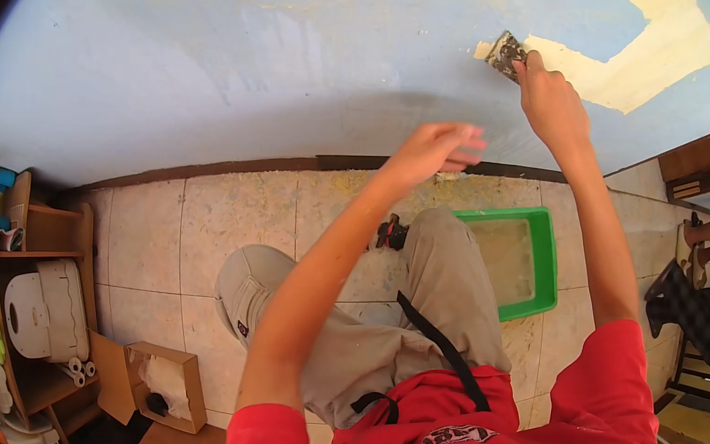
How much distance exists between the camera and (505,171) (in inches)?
32.09

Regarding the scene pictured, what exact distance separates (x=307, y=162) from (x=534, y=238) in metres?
0.721

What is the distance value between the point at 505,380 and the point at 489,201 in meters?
0.575

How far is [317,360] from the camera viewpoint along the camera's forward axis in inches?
15.08

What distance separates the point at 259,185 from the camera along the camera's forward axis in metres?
0.825

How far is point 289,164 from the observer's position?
0.779 m

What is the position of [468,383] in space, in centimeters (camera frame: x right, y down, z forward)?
(17.9, 26.1, 38.0)

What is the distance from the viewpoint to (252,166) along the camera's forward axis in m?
0.782

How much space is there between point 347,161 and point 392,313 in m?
0.445

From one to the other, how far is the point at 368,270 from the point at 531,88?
2.051 feet

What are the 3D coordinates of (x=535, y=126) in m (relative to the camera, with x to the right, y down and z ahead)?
(0.208, -0.117, 0.272)

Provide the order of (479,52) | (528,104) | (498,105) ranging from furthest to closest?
(498,105) → (479,52) → (528,104)

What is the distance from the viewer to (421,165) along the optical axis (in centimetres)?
32.3

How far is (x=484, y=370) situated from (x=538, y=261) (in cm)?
50.3

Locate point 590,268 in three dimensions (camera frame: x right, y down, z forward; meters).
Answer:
(0.299, 0.056, 0.268)

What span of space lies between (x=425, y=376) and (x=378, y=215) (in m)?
0.280

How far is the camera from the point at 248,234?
2.612ft

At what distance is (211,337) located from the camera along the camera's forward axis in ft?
2.503

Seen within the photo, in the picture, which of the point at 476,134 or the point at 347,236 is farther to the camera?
the point at 476,134

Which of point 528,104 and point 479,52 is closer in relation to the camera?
point 528,104

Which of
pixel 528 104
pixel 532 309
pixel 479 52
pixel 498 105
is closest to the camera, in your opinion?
pixel 528 104

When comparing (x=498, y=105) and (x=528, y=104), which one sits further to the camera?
(x=498, y=105)

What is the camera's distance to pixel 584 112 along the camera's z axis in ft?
0.794
